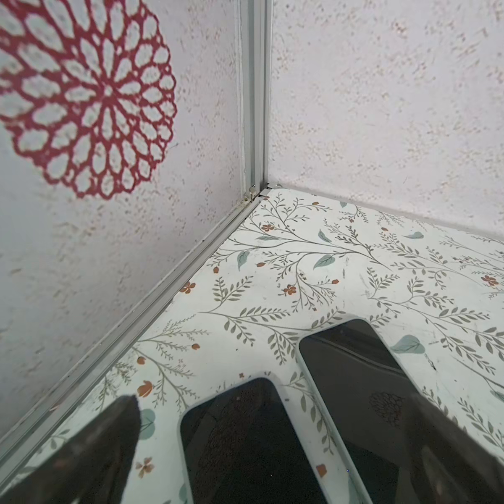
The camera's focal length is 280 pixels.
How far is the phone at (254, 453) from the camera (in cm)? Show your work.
Physical size ≈ 7.0 cm
Endpoints: (187, 478), (298, 437)
Apparent size = sqrt((298 - 187)^2 + (478 - 437)^2) = 118 px
Depth = focal length * physical size / apparent size = 280 * 7.0 / 118 = 16.6 cm
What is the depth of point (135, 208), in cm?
30.1
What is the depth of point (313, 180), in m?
0.482
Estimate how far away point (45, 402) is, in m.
0.244
